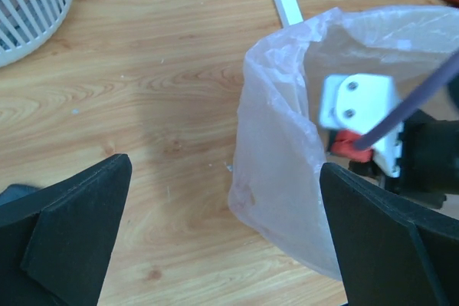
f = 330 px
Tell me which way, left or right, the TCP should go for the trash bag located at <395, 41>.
Right.
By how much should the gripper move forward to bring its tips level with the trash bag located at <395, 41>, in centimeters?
16 centimeters.
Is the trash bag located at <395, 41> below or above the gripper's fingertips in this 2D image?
Above.
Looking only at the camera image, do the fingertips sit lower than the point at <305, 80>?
Yes.
